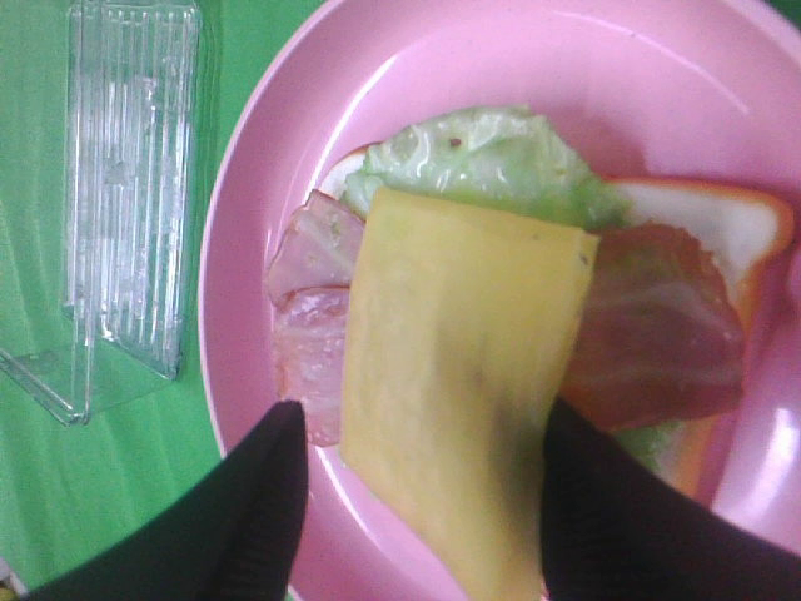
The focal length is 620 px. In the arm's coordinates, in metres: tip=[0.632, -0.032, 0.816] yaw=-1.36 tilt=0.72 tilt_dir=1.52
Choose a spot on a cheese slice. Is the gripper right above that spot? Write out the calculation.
Cheese slice: at (468, 293)
Where the gripper would land: (435, 421)
Gap right in the image ~ 0.005 m
Gap up in the image ~ 0.027 m
Image right, in the arm's axes = (cos(yaw), sin(yaw)) = (cos(-1.36), sin(-1.36)) = (0.209, -0.978)
Image up, in the arm's axes = (-sin(yaw), cos(yaw)) = (0.978, 0.209)
Move = gap right * image right + gap up * image up = 0.005 * (0.209, -0.978) + 0.027 * (0.978, 0.209) = (0.027, 0.001) m
New position = tip + move = (0.632, -0.032) + (0.027, 0.001) = (0.659, -0.031) m
Length of the move = sqrt(0.027**2 + 0.001**2) = 0.027 m
Lined up (within 0.02 m)? 0.027 >= 0.02, so no
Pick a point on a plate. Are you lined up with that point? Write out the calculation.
Plate: at (682, 88)
Where the gripper would land: (435, 421)
Gap right in the image ~ 0.027 m
Gap up in the image ~ 0.068 m
Image right, in the arm's axes = (cos(yaw), sin(yaw)) = (cos(-1.36), sin(-1.36)) = (0.209, -0.978)
Image up, in the arm's axes = (-sin(yaw), cos(yaw)) = (0.978, 0.209)
Move = gap right * image right + gap up * image up = 0.027 * (0.209, -0.978) + 0.068 * (0.978, 0.209) = (0.072, -0.012) m
New position = tip + move = (0.632, -0.032) + (0.072, -0.012) = (0.704, -0.044) m
Length of the move = sqrt(0.072**2 + (-0.012)**2) = 0.073 m
Lined up (within 0.02 m)? 0.073 >= 0.02, so no
